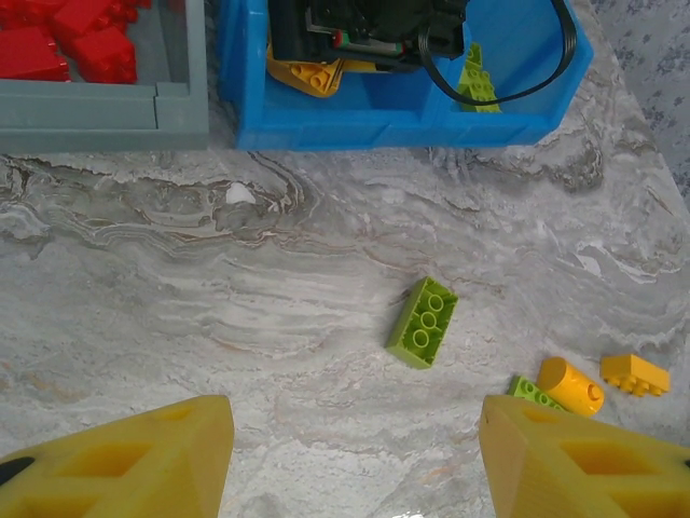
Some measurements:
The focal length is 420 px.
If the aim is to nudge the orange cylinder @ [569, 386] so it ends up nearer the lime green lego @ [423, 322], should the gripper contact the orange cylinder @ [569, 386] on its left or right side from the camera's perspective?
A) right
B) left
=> A
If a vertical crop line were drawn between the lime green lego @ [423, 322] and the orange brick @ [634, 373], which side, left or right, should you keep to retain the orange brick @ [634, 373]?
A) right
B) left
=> A
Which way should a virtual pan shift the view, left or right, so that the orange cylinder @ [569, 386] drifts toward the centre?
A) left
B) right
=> B
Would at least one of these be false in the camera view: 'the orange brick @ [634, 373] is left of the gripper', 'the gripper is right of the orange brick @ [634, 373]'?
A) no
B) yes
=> B
